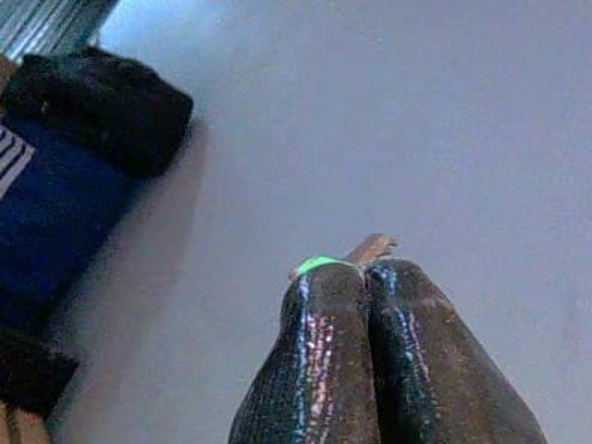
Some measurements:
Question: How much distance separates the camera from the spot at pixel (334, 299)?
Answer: 77mm

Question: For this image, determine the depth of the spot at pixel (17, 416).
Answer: 873mm

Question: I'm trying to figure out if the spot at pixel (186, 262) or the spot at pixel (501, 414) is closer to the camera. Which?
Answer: the spot at pixel (501, 414)

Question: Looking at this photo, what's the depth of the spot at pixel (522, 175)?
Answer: 534mm

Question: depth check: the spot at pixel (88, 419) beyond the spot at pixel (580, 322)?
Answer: yes

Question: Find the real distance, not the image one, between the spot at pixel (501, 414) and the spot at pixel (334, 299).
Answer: 25mm

